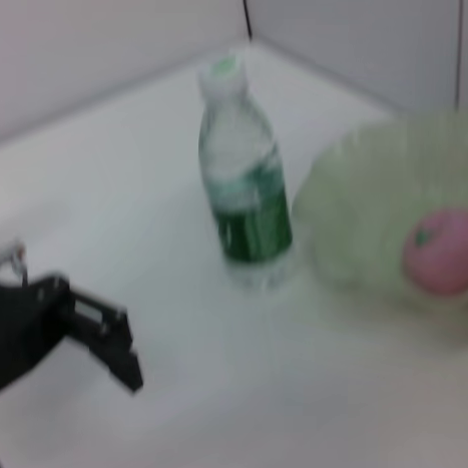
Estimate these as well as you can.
Check the length of the bottle @ x=244, y=190.

154 millimeters

Teleop here, how wide is the bottle @ x=244, y=190 so I can set the jaws?

56 millimeters

Depth of the bottle @ x=244, y=190 from the viewer?

429 millimeters

